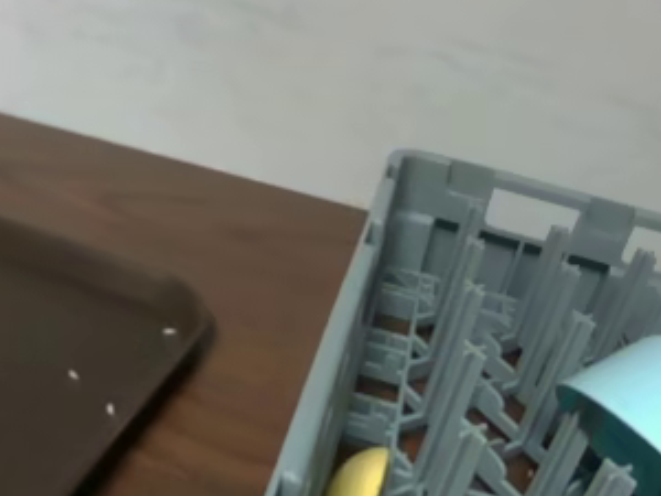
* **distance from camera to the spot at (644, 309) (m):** 0.448
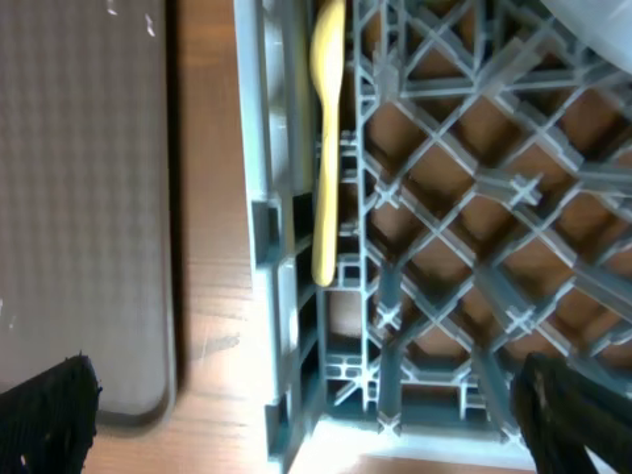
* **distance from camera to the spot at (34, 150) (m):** 0.307
